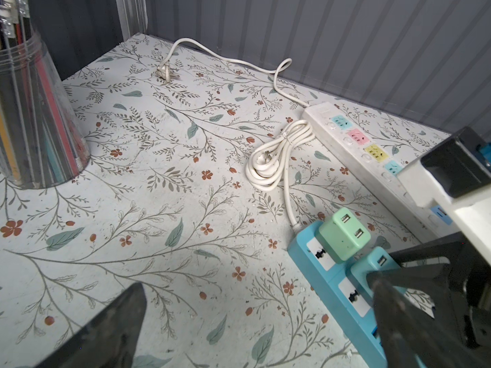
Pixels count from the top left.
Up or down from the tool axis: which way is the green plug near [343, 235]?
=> Shift down.
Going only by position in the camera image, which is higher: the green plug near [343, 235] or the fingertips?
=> In the camera image, the green plug near [343, 235] appears higher than the fingertips.
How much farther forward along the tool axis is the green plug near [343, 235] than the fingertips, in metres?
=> About 0.114 m along the axis.
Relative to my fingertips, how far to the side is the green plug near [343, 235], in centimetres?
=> Something like 8.7 cm right.
